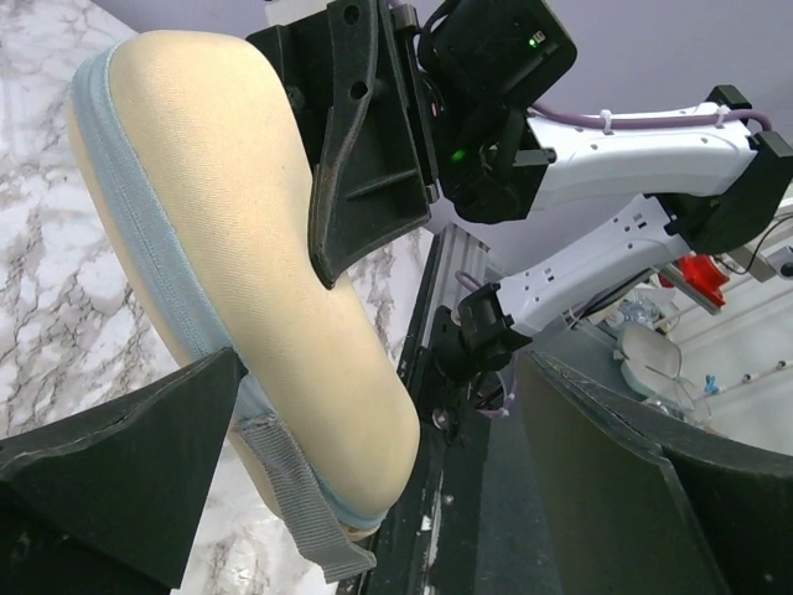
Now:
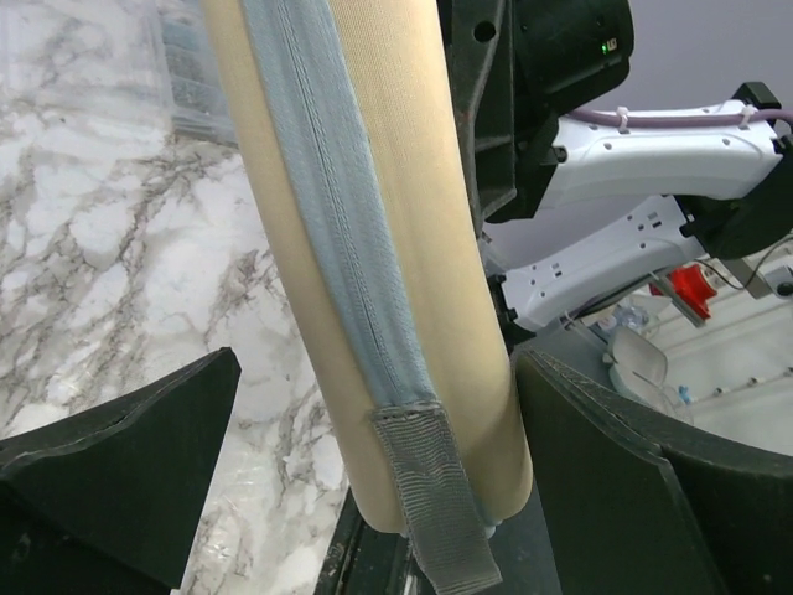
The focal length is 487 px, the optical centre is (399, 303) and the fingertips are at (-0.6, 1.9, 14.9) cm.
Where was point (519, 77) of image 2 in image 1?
[457, 94]
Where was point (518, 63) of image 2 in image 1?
[449, 85]
